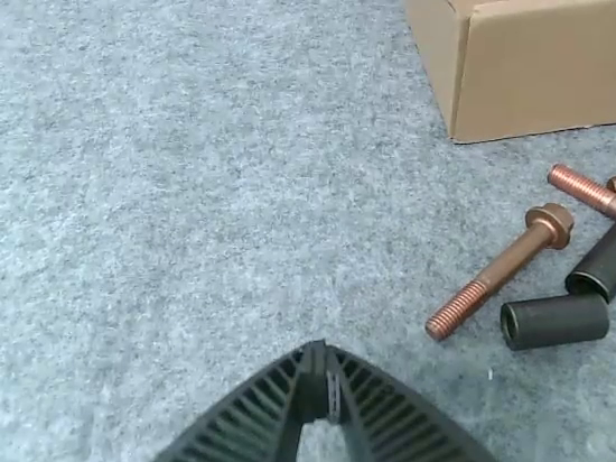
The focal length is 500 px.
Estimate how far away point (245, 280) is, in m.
0.210
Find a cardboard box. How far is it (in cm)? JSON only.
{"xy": [516, 67], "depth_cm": 21.0}
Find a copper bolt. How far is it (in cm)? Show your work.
Pixel: (549, 223)
Opposite edges: (430, 317), (568, 212)
Apparent span = √((568 − 430)² + (317 − 212)²) = 173 px
Real span ≈ 7.0 cm
Depth = focal length × real span / apparent span = 500 × 7.0 / 173 = 20.2 cm
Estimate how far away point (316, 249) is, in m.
0.217
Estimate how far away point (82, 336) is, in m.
0.201
